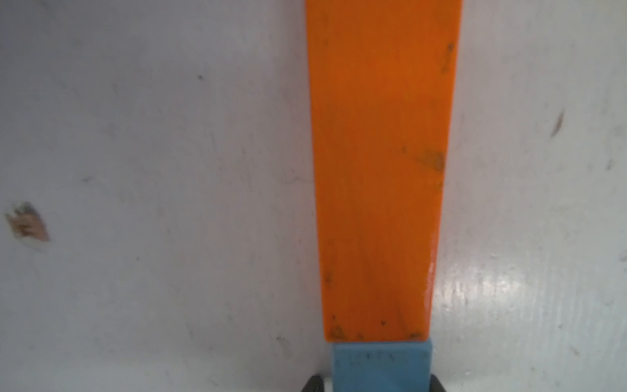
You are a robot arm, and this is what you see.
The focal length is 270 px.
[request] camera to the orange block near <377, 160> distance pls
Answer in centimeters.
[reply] approximately 6.0 cm
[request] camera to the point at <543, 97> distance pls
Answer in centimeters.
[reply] approximately 5.9 cm
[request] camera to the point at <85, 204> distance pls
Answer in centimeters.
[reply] approximately 8.4 cm
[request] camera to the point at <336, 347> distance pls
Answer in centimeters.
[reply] approximately 6.8 cm
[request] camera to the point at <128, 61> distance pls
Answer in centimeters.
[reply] approximately 7.4 cm
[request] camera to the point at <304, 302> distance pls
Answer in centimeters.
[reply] approximately 8.1 cm
